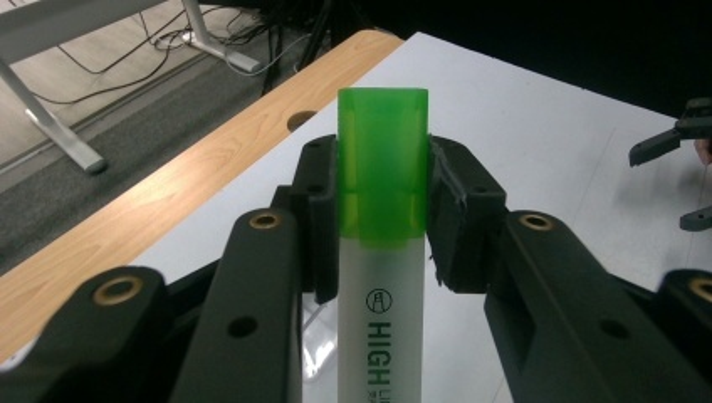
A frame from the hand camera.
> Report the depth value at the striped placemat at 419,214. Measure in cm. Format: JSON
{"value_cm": null}
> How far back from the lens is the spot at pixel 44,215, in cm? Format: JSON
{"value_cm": 114}
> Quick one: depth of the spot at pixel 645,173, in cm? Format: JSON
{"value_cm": 39}
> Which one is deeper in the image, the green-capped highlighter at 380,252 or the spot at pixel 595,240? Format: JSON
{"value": "spot at pixel 595,240"}
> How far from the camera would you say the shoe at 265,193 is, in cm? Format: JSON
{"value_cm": null}
